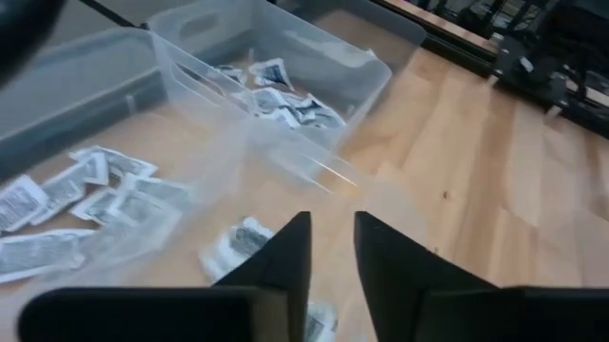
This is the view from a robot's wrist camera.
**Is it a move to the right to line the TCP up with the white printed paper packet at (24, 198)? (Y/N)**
N

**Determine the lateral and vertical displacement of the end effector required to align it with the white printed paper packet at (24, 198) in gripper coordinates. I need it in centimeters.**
Left by 20.9 centimeters / down by 3.4 centimeters.

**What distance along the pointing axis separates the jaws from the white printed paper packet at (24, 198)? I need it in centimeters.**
About 9.9 centimeters.

